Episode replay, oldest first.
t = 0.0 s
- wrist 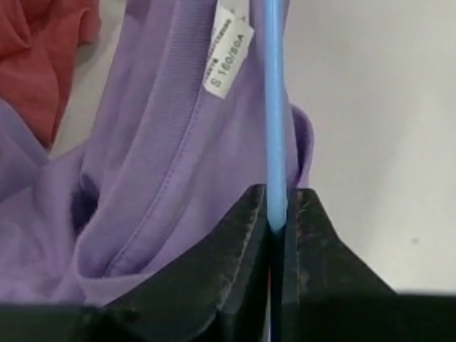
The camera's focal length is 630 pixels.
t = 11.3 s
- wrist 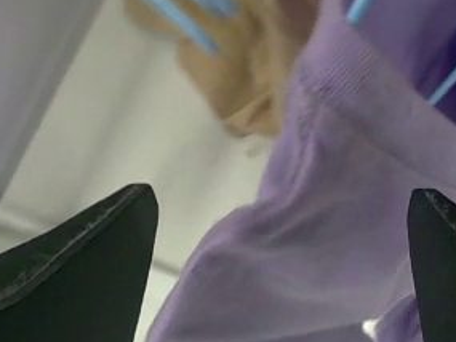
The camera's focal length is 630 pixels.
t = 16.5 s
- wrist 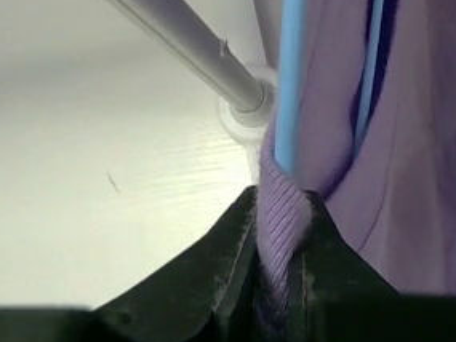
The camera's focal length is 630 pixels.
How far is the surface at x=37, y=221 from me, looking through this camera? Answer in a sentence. The picture puts the surface at x=37, y=221 at a depth of 52.7 centimeters.
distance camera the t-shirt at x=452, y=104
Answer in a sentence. Measured from the camera, the t-shirt at x=452, y=104 is 39.8 centimeters away.
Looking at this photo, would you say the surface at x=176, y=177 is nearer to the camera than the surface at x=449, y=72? No.
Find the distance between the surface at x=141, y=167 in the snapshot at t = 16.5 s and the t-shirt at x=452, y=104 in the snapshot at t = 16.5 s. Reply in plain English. Straight-line distance, the surface at x=141, y=167 in the snapshot at t = 16.5 s to the t-shirt at x=452, y=104 in the snapshot at t = 16.5 s: 24.2 centimeters.
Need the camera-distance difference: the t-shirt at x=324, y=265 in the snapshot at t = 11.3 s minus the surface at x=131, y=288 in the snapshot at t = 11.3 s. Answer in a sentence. The depth gap between the surface at x=131, y=288 in the snapshot at t = 11.3 s and the farther t-shirt at x=324, y=265 in the snapshot at t = 11.3 s is 6.0 centimeters.
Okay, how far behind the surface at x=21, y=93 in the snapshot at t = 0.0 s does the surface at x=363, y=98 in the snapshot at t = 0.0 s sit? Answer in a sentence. The depth gap between the surface at x=21, y=93 in the snapshot at t = 0.0 s and the farther surface at x=363, y=98 in the snapshot at t = 0.0 s is 6.5 centimeters.
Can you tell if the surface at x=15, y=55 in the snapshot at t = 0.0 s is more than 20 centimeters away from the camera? Yes.
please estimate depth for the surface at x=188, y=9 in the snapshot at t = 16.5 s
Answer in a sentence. The surface at x=188, y=9 in the snapshot at t = 16.5 s lies at roughly 28.8 centimeters from the camera.
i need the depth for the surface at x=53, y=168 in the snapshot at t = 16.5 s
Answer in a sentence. Along the camera's viewing axis, the surface at x=53, y=168 in the snapshot at t = 16.5 s is 52.8 centimeters out.
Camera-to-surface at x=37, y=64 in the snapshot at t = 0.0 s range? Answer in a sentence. Seen from the camera, the surface at x=37, y=64 in the snapshot at t = 0.0 s lies at a depth of 41.8 centimeters.
